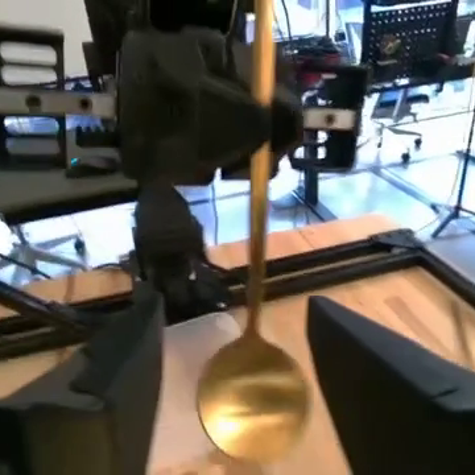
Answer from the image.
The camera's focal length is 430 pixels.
fingers to the gold spoon at pixel x=252, y=383 how far
A) 4.4cm B) 2.7cm
Answer:
A
